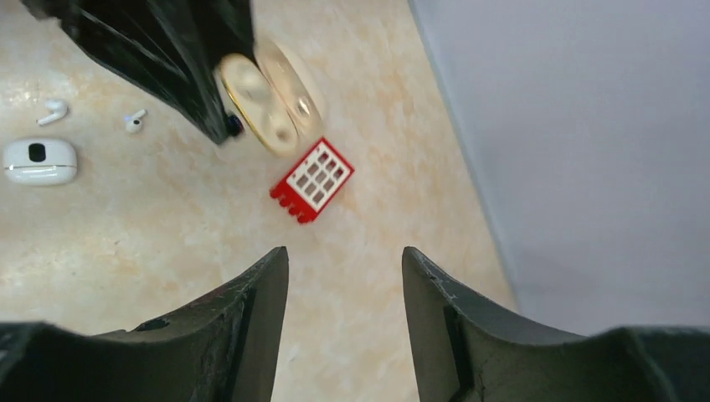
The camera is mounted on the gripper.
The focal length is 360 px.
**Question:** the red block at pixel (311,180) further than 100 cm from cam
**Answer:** No

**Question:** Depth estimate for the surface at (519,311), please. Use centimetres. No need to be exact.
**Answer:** 67

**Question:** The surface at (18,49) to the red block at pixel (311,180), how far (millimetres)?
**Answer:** 324

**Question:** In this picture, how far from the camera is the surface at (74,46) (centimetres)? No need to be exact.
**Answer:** 38

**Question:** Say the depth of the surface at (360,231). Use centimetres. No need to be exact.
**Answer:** 52

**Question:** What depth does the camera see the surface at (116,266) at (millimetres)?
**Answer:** 374

